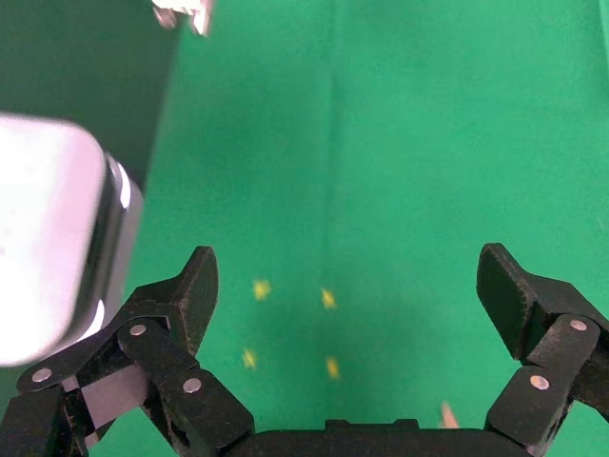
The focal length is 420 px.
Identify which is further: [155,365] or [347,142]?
[347,142]

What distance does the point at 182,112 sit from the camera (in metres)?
0.422

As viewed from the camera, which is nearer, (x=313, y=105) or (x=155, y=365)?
(x=155, y=365)

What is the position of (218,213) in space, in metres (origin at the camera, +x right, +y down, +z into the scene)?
(-0.081, -0.014, 0.398)

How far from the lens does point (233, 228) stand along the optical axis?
39.5 centimetres

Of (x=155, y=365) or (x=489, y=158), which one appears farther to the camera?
(x=489, y=158)

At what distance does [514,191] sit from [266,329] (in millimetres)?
278

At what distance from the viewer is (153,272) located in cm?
38.3

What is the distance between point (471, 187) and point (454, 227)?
0.152 feet

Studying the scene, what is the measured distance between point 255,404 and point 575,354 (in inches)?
12.37

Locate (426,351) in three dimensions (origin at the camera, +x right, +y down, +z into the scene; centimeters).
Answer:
(11.1, 11.2, 36.9)

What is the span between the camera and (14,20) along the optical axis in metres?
0.458

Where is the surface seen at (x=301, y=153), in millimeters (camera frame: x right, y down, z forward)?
(-3, -74, 414)

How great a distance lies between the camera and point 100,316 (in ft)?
1.236

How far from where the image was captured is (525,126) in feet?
1.402

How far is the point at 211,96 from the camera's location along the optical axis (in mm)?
427

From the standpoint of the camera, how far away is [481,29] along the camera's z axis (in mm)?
457

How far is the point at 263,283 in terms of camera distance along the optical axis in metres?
0.383

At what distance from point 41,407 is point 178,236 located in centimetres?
32.0

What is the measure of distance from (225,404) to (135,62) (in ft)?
1.488

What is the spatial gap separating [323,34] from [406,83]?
0.105 m
